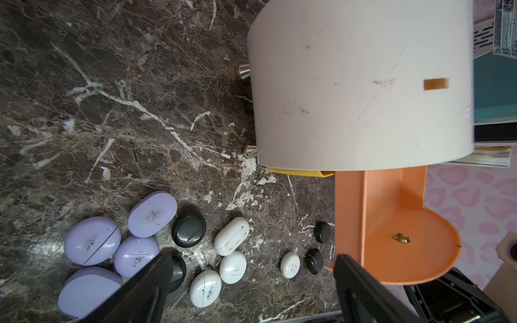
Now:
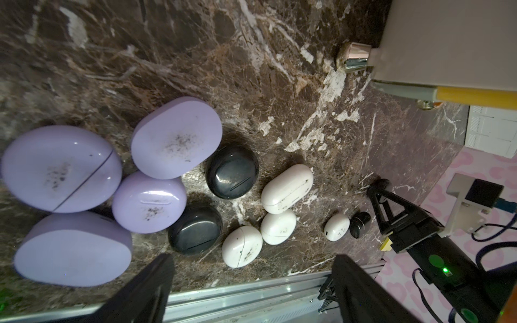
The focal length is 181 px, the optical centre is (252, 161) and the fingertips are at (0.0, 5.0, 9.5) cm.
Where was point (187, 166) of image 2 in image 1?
[158, 227]
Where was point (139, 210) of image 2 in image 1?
[129, 259]
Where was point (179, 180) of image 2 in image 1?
[154, 238]
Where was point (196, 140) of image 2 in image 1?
[162, 212]
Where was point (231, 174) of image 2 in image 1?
[186, 229]
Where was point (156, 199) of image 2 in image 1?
[140, 250]
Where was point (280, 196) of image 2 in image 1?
[225, 241]
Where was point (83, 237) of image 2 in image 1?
[97, 280]
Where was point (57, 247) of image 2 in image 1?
[82, 287]
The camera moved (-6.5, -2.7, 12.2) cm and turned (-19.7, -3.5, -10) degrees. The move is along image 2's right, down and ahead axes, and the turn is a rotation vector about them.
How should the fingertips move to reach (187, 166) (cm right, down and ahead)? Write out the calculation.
In image 1: (158, 227)
Lens distortion: small, but non-square pixels can throw off triangulation
Estimated depth ≈ 12.5 cm
Right of the camera = (x - centre x) · depth / focal length = (187 - 252) · 12.5 / 181 = -4.5 cm
Down from the camera = (y - centre y) · depth / focal length = (166 - 161) · 12.5 / 181 = 0.3 cm
From the fingertips = (right, down, depth) - fingertips = (-4.5, 0.3, 12.5) - (0.0, 5.0, 9.5) = (-4.5, -4.7, 3.0) cm
Is that point where the fingertips would close? no
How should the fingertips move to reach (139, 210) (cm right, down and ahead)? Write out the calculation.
In image 1: (129, 259)
Lens distortion: small, but non-square pixels can throw off triangulation
Estimated depth ≈ 12.5 cm
Right of the camera ≈ -7.8 cm
Down from the camera ≈ 3.2 cm
From the fingertips = (right, down, depth) - fingertips = (-7.8, 3.2, 12.5) - (0.0, 5.0, 9.5) = (-7.8, -1.8, 3.0) cm
Is that point where the fingertips would close? no
